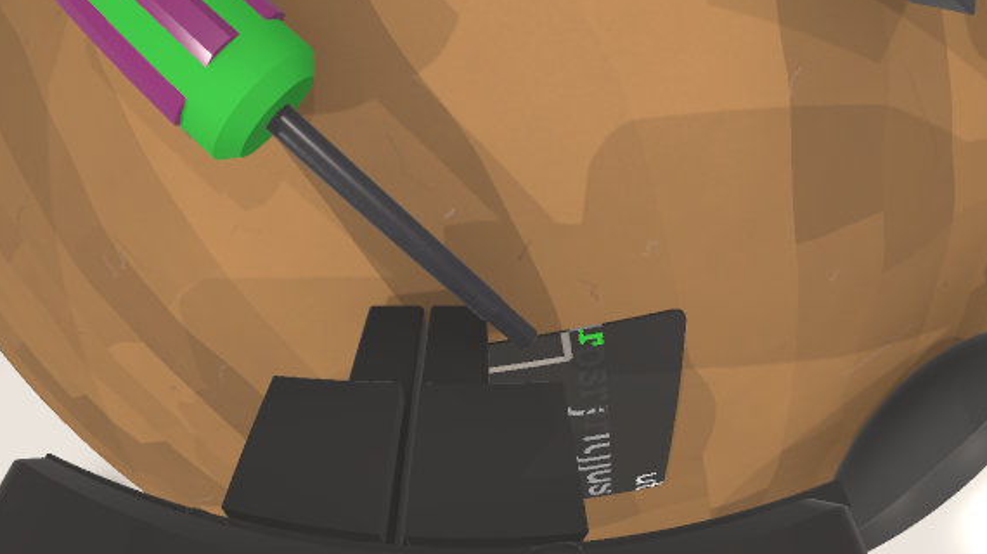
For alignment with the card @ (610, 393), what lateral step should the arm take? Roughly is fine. The lateral move that lines the hand up with the card @ (610, 393) is 4 cm to the right.
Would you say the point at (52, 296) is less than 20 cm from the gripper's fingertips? Yes
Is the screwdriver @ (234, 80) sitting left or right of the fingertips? In this image, the screwdriver @ (234, 80) sits on the gripper's left.
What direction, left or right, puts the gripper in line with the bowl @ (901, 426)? Relative to the end effector, the bowl @ (901, 426) falls on the right.
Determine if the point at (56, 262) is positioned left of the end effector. Yes
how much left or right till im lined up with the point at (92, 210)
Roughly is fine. In the left-right direction, the point at (92, 210) is displaced from the claw by 9 cm to the left.
